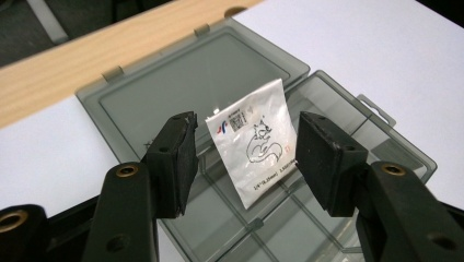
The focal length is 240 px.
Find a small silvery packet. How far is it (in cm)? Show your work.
Pixel: (252, 143)
Opposite edges: (242, 98), (278, 179)
Size in pixels = √((278 − 242)² + (179 − 98)²) = 89 px
True size ≈ 7.6 cm
Depth = focal length × true size ÷ size in pixels = 240 × 7.6 ÷ 89 = 20.5 cm
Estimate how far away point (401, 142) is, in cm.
20.5
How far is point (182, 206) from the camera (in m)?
0.083
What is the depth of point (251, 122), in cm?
19.3
